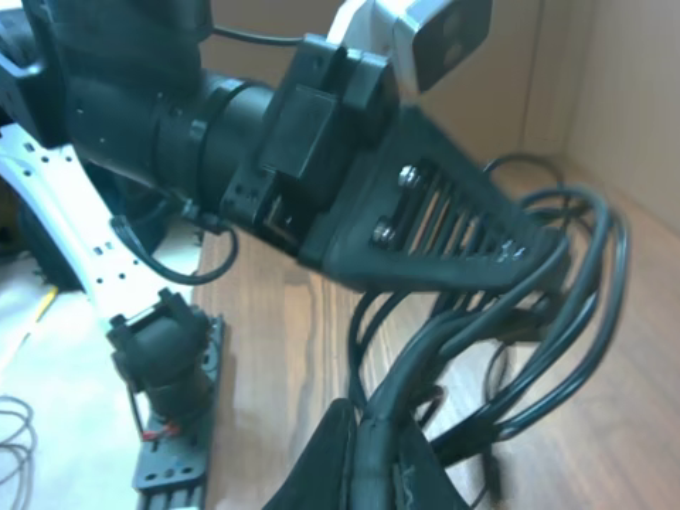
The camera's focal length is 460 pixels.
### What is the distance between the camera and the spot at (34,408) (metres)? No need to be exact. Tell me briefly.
About 1.51 m from the camera.

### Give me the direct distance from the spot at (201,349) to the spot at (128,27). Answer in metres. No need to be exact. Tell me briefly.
About 0.36 m apart.

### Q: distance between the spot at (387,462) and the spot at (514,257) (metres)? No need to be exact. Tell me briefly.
Close to 0.10 m.

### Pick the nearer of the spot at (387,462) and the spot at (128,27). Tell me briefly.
The spot at (387,462), I think.

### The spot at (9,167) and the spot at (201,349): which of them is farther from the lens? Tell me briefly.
Farther: the spot at (201,349)

